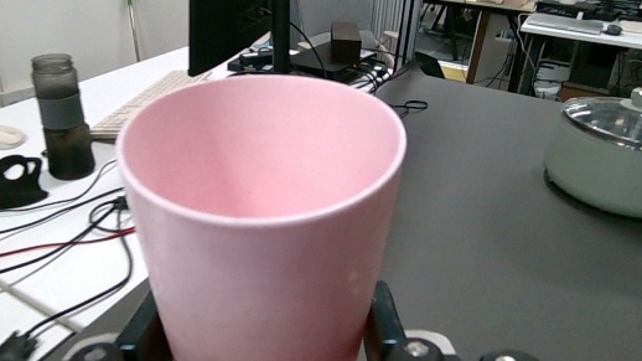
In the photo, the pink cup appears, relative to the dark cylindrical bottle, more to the right.
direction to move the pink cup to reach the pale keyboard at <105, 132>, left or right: left
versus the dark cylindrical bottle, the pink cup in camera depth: closer
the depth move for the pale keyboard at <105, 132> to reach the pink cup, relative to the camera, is closer
